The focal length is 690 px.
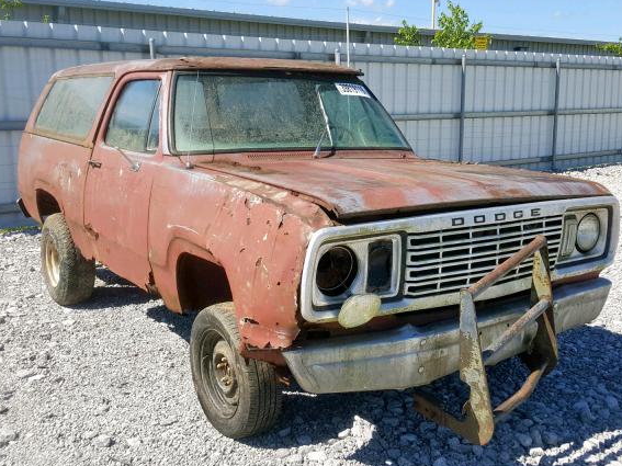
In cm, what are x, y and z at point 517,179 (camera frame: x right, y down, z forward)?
(107, -28, 358)

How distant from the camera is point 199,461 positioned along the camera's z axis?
10.7 ft

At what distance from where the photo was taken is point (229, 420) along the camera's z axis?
11.0ft

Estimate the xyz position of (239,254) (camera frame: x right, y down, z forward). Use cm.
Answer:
(-31, 10, 299)

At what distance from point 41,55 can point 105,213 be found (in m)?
5.70

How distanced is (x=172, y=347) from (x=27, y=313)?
1.53m

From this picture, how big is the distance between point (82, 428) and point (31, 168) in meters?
2.94

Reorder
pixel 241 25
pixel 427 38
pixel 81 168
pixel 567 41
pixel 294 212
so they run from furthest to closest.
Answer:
pixel 567 41, pixel 427 38, pixel 241 25, pixel 81 168, pixel 294 212

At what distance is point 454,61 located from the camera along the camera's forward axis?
14.3m

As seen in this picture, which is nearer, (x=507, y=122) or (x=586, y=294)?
(x=586, y=294)

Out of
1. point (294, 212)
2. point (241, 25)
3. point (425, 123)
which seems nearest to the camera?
point (294, 212)

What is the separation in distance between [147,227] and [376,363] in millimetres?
1631

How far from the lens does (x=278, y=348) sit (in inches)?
112

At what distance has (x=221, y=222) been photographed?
317cm

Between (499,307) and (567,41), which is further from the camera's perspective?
(567,41)

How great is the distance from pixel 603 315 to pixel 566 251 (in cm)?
208

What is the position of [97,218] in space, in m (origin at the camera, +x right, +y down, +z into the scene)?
(-1.42, -0.09, 4.54)

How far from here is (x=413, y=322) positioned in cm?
311

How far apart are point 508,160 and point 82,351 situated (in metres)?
12.5

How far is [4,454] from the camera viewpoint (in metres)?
3.31

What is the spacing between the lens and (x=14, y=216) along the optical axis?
9.27 m

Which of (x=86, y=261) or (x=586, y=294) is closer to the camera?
(x=586, y=294)

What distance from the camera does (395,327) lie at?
3.04 meters
